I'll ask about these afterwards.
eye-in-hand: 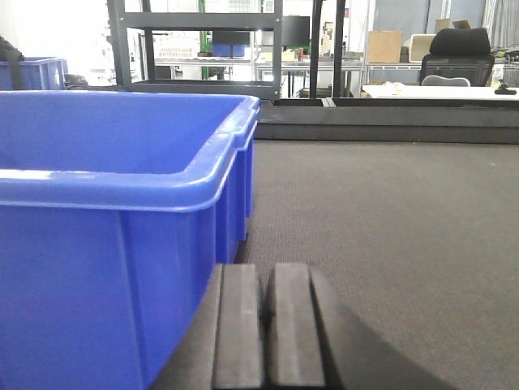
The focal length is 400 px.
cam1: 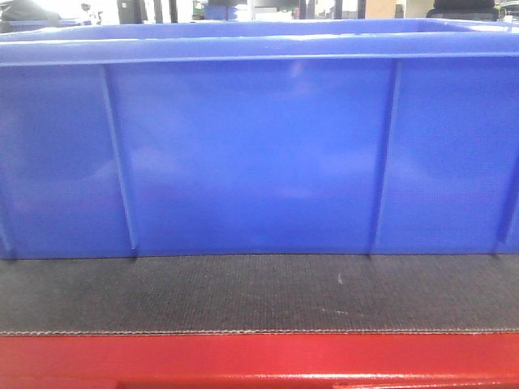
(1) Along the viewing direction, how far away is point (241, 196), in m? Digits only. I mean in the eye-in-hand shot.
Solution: 0.406
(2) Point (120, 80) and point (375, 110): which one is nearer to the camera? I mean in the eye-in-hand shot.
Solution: point (375, 110)
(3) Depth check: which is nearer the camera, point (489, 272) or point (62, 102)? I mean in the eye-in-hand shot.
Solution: point (489, 272)
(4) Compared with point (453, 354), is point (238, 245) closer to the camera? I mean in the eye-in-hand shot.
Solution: No
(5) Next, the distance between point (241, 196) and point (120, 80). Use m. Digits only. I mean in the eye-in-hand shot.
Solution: 1.447
